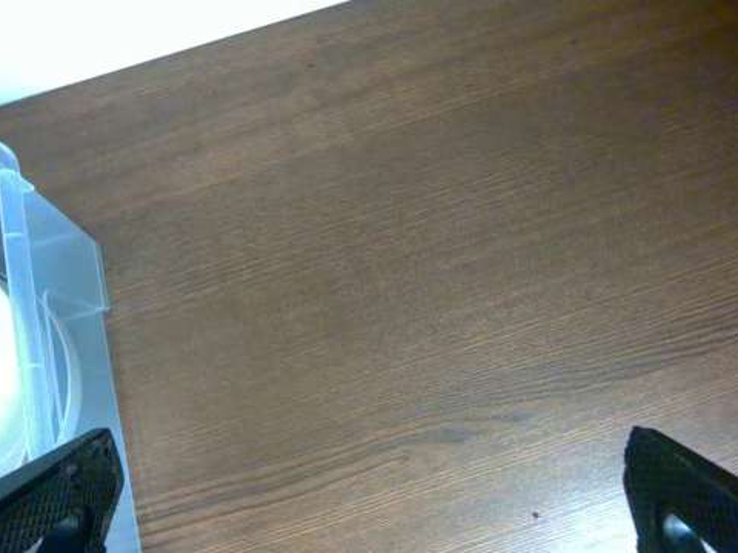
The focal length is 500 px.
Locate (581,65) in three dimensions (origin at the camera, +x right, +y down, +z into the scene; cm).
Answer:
(20.0, -19.9, 46.9)

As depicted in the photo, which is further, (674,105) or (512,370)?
(674,105)

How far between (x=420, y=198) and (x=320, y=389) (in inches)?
7.23

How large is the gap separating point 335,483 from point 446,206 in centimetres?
24.5

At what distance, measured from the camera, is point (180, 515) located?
38.0 cm

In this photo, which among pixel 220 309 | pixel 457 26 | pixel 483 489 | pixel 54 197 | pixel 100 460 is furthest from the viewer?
pixel 457 26

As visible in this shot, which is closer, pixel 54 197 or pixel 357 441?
pixel 357 441

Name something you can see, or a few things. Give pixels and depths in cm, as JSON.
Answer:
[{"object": "container", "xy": [20, 200], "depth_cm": 29.1}, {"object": "brown wooden table", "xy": [458, 263], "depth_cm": 42.4}]

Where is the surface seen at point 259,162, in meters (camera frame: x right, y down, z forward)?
(-0.100, -0.104, 0.450)

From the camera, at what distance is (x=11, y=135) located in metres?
0.461

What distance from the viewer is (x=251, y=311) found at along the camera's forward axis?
0.417 m

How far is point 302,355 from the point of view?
0.408m

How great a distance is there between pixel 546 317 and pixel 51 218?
1.292 feet

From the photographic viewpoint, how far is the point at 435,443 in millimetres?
390

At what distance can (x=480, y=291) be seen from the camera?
418 mm

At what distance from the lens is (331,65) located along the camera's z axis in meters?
0.473

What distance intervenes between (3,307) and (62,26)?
241mm

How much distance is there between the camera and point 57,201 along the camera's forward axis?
444mm
